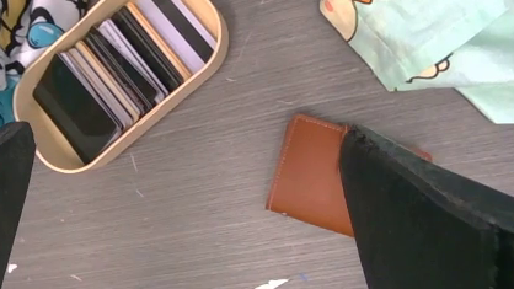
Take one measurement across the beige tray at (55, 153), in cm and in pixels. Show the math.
Actual span: about 10.8 cm
Opposite edges: (76, 23), (158, 118)
Span in pixels = sqrt((158 - 76)^2 + (118 - 23)^2) = 125 px
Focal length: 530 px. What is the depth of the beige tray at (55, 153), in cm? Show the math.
Distance = focal length * actual span / span in pixels = 530 * 10.8 / 125 = 45.8 cm
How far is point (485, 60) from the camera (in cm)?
36.4
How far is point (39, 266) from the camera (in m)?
0.476
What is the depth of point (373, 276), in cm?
12.3
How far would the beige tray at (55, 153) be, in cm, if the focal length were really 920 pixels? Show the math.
Distance = focal length * actual span / span in pixels = 920 * 10.8 / 125 = 79.5 cm
